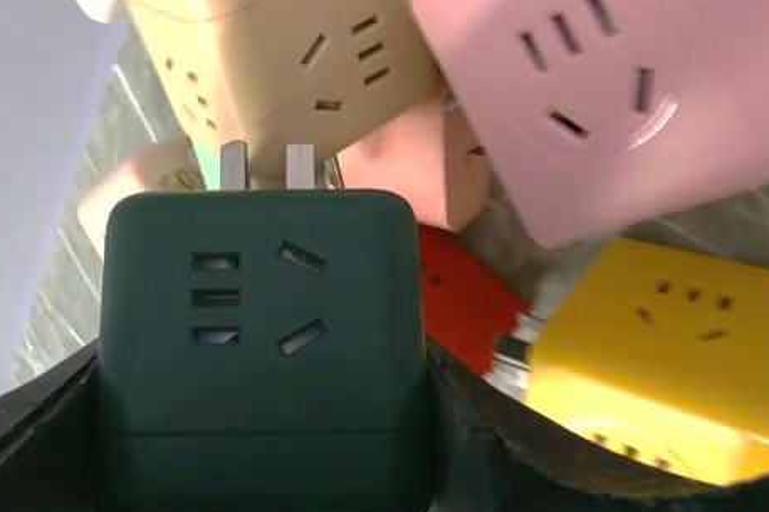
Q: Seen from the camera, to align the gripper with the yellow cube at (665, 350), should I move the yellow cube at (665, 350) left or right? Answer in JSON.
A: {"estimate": "left"}
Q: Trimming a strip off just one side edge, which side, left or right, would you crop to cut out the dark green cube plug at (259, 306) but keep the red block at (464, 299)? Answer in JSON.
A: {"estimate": "left"}
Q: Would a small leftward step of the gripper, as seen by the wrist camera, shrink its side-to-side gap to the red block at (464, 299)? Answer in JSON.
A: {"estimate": "no"}
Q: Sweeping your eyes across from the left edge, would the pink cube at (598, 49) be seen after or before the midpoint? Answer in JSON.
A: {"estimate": "after"}
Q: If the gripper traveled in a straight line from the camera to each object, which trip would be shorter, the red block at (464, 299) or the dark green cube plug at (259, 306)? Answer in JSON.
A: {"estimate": "the dark green cube plug"}
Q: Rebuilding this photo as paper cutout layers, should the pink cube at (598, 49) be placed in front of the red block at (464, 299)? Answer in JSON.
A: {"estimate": "yes"}
